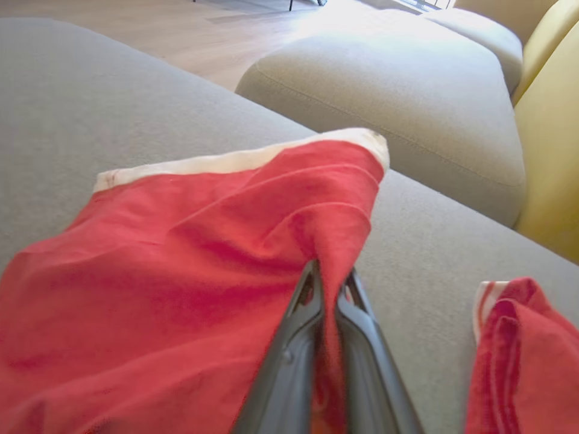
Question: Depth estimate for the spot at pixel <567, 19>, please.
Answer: about 41.6 in

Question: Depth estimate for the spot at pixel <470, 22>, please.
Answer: about 56.6 in

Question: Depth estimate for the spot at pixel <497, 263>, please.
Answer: about 9.6 in

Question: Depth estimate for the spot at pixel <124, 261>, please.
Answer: about 4.5 in

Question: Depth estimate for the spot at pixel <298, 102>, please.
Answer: about 20.5 in

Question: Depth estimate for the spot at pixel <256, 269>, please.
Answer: about 4.3 in

